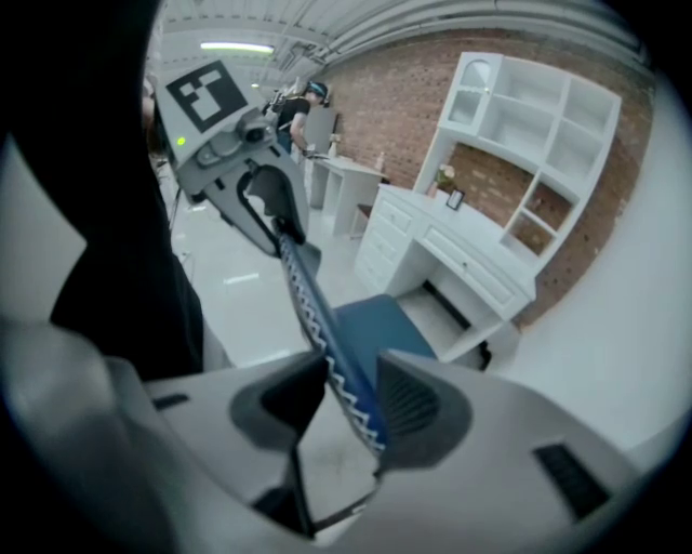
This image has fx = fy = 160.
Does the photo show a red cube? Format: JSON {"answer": false}
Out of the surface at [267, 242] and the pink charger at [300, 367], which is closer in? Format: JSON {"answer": null}
At which pixel can you see a white desk, and how far away, in inches? Format: JSON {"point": [476, 271], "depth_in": 24.0}
Camera distance of the surface at [483, 189]? (in inches) Format: JSON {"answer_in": 37.2}
